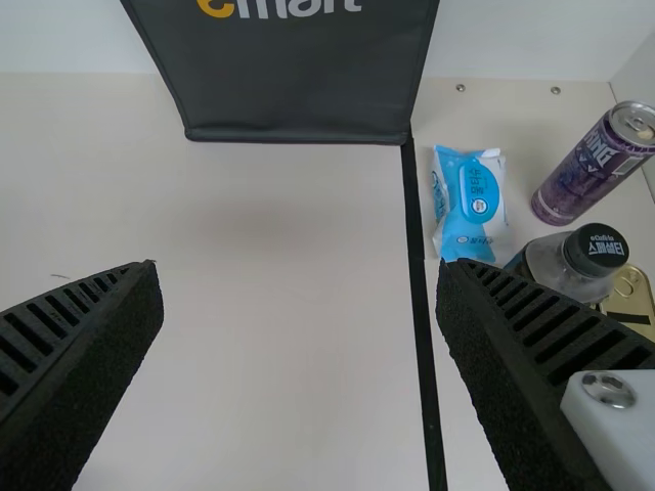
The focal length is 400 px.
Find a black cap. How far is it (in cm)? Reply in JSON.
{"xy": [597, 250], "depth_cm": 29.4}
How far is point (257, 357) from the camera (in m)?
0.423
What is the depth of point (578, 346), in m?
0.073
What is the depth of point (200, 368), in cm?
41.8
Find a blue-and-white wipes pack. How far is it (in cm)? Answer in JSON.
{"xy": [469, 179], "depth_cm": 44.6}
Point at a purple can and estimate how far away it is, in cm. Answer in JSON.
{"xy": [619, 143], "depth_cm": 35.6}
